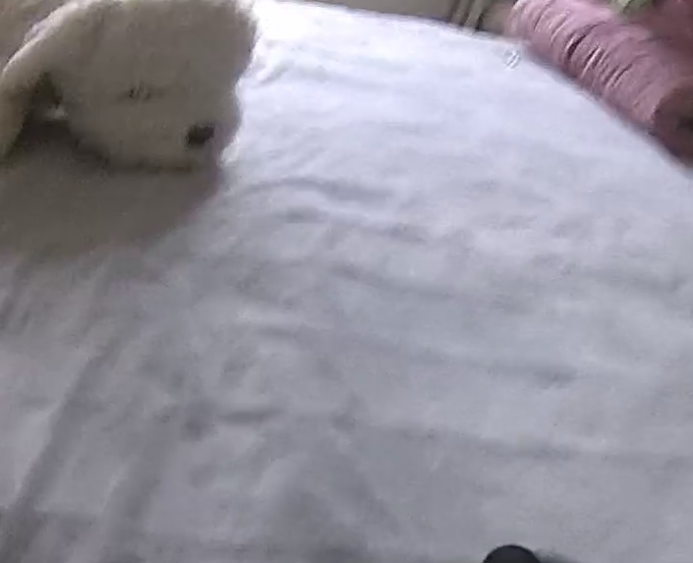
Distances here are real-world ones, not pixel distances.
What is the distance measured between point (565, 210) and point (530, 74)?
0.643 metres

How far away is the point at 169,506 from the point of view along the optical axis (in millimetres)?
206

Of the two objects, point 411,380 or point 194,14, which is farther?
point 194,14

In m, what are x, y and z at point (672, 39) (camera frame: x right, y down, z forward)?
(0.406, -0.340, 0.874)

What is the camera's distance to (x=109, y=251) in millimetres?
340

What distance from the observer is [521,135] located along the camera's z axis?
0.703m

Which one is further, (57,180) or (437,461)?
(57,180)

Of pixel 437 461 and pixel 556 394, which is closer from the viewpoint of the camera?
pixel 437 461

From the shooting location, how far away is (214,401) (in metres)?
0.254

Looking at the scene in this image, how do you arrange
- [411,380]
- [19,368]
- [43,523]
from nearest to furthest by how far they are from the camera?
[43,523] < [19,368] < [411,380]

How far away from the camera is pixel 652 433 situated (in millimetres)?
284

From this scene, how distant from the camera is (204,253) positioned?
1.164 feet

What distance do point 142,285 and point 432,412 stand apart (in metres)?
0.140

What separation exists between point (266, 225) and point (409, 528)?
218 mm

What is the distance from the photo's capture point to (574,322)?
361 millimetres

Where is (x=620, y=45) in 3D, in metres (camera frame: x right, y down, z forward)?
(0.361, -0.347, 0.949)

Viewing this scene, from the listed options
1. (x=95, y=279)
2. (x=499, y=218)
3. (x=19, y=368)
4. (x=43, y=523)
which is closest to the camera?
(x=43, y=523)

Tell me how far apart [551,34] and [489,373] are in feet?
3.299

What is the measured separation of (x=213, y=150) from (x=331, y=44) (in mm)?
527

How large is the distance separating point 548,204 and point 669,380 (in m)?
0.219

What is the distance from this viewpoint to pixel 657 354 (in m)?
0.350

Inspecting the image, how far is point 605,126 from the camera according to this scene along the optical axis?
2.843ft

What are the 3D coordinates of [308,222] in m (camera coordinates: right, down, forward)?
(-0.022, -0.033, 0.407)
